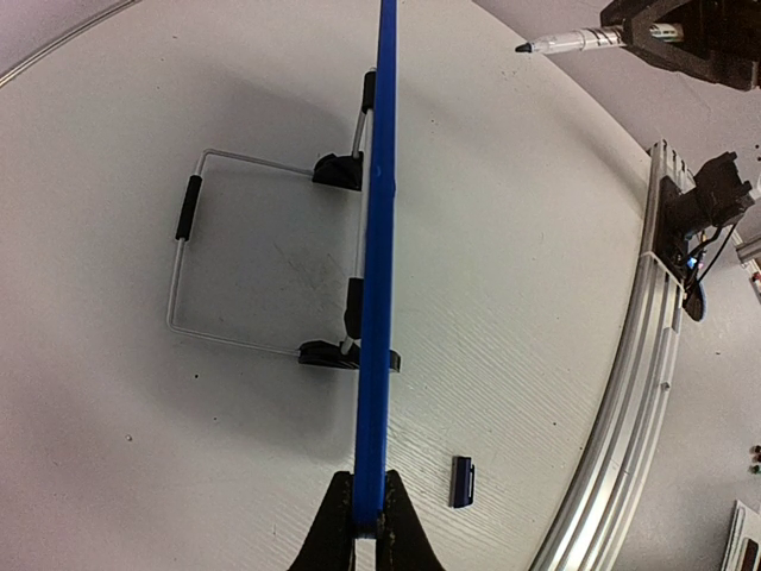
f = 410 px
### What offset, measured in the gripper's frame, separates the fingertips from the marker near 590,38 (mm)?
98 millimetres right, 123 millimetres up, 111 millimetres forward

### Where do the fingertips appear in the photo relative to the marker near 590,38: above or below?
below

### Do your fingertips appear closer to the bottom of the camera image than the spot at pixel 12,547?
no

